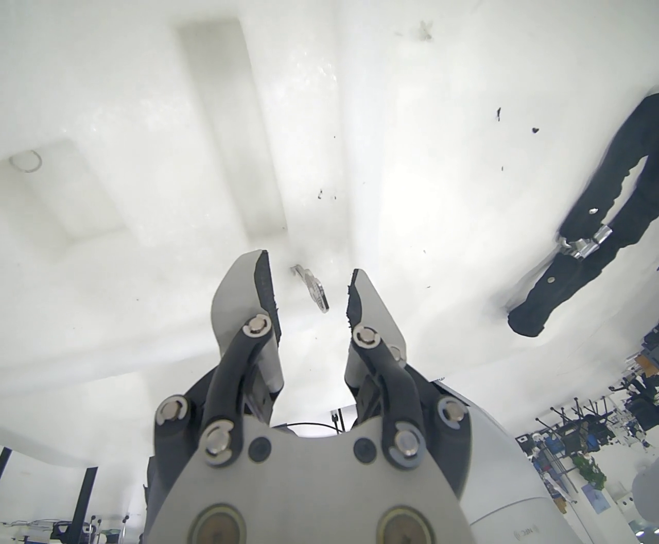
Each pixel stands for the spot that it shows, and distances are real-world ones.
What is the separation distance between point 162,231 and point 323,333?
171 mm

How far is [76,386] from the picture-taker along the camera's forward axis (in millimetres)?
215

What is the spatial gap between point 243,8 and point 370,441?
0.13 m

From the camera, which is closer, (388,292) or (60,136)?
(60,136)

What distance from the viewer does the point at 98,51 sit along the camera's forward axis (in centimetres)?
7.0

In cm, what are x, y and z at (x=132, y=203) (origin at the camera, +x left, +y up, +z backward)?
(7.9, 3.2, -10.3)

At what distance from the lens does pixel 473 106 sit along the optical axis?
137 millimetres

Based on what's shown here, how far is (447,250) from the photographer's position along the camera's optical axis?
207 millimetres

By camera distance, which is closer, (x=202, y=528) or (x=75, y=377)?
(x=202, y=528)

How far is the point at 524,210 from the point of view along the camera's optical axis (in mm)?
196

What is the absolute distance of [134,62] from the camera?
0.244 ft

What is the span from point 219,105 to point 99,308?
0.12 m

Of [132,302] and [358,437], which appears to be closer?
[358,437]

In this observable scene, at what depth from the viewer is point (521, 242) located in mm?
219

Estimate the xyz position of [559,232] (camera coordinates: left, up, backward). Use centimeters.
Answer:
(-23.2, 4.1, -22.0)

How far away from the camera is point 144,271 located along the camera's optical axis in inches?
4.94

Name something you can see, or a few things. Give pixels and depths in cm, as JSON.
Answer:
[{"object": "worktop", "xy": [412, 154], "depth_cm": 14.7}]

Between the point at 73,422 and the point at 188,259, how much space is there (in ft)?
0.97
